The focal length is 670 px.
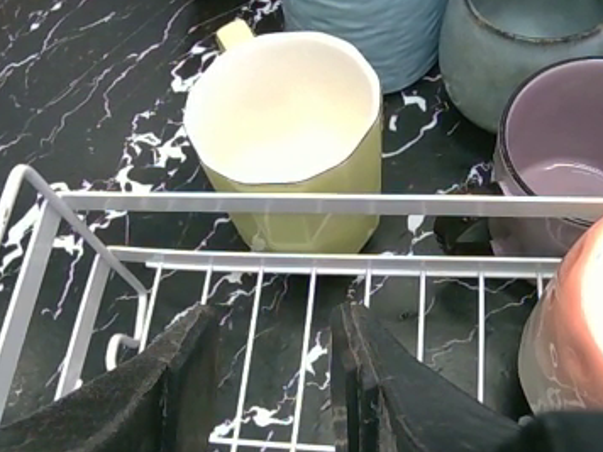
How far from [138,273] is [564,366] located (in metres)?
0.248

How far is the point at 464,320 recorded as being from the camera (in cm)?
34.2

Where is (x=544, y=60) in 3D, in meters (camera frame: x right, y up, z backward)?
(0.114, 0.078, -0.312)

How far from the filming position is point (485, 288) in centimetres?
34.8

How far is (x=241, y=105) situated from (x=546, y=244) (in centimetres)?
14.6

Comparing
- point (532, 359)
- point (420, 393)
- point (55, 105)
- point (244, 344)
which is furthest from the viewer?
point (55, 105)

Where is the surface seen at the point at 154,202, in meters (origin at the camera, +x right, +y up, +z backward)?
(-0.061, 0.010, -0.278)

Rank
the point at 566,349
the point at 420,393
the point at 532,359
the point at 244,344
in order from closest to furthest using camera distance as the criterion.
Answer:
the point at 420,393
the point at 566,349
the point at 532,359
the point at 244,344

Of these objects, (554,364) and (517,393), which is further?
(517,393)

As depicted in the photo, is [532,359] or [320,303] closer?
[532,359]

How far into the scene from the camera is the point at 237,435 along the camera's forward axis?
13.02 inches

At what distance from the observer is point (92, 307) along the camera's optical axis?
32.4cm

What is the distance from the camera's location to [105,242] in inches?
15.57

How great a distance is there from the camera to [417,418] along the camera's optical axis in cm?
7.8

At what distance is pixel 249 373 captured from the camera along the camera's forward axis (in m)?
0.346

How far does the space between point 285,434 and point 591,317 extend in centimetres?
17.8

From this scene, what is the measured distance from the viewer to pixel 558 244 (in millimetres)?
287

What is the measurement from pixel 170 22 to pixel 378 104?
9.83 inches

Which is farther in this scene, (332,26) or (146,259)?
(332,26)

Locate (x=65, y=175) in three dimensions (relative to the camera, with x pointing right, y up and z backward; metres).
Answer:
(-0.149, 0.032, -0.422)

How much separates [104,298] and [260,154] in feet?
0.528

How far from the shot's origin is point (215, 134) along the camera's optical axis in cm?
27.8

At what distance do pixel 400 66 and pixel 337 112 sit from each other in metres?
0.134
